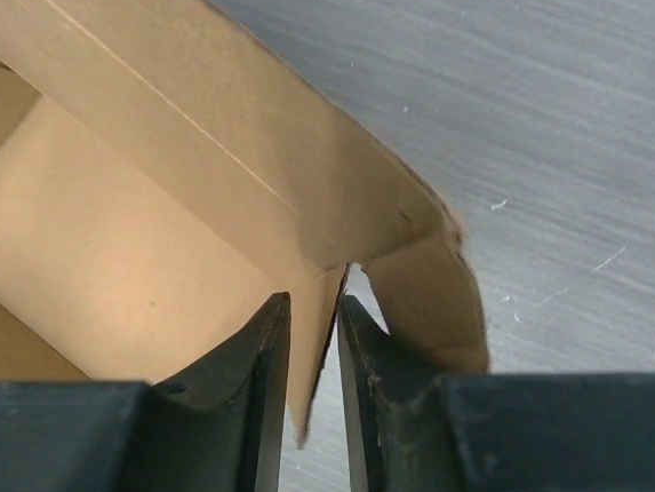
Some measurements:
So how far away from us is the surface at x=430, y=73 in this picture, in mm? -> 341mm
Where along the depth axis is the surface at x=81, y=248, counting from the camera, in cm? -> 36.3cm
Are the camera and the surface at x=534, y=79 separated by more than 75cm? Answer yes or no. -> No
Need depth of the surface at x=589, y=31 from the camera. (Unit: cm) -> 33.0cm
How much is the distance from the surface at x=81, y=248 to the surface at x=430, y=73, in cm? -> 31.1cm
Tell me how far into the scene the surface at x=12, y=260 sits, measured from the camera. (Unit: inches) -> 14.6in
